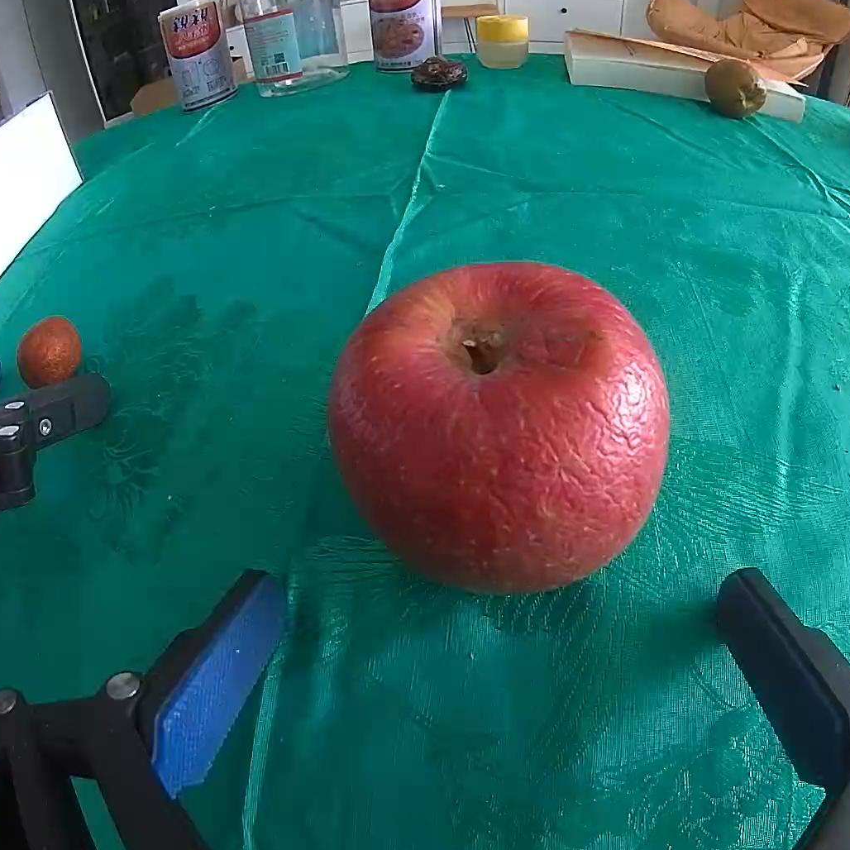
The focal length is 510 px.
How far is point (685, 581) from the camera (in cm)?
11.2
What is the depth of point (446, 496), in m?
0.076
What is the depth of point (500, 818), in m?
0.082
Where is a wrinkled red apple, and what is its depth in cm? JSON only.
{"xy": [498, 427], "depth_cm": 7.7}
